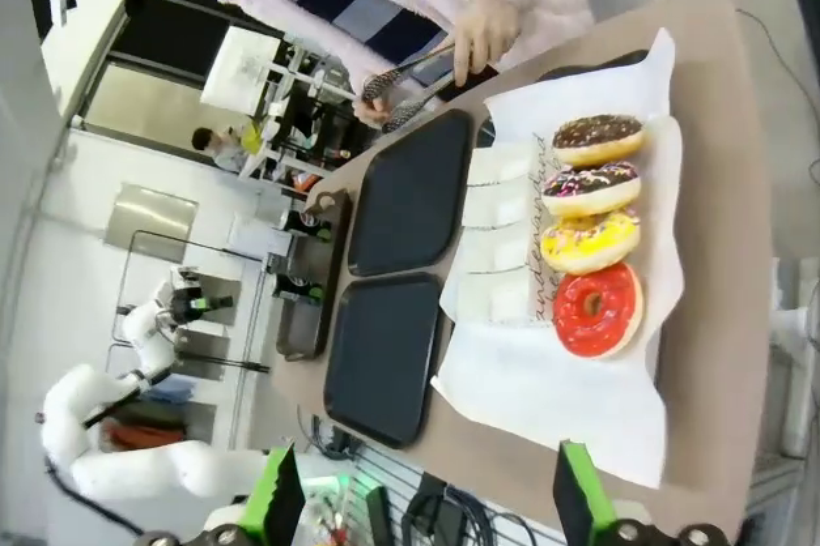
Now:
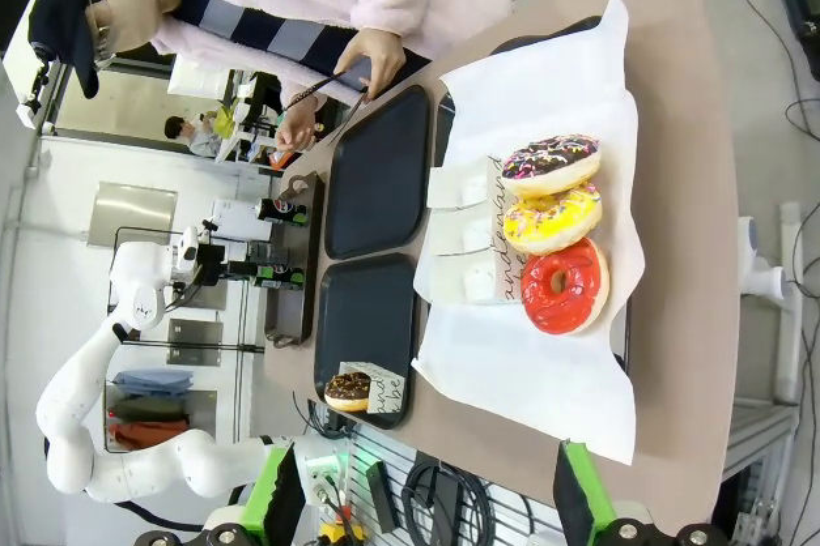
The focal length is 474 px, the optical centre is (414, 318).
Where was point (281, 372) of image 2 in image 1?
[289, 387]
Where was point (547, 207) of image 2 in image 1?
[586, 227]
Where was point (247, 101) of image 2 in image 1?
[278, 119]
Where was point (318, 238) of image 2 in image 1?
[341, 255]
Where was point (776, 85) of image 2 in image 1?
[802, 140]
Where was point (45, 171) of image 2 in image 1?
[69, 164]
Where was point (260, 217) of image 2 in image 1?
[285, 229]
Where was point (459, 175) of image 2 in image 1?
[496, 195]
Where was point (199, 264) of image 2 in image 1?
moved
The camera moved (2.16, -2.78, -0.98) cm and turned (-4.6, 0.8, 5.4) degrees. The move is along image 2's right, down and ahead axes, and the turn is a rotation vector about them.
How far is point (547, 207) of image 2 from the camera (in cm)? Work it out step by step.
In image 1: (586, 227)
Lens distortion: too large to triangulate
Depth: about 39.8 cm
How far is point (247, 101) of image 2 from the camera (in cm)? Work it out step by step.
In image 1: (278, 119)
Lens distortion: too large to triangulate
Depth: about 267.1 cm
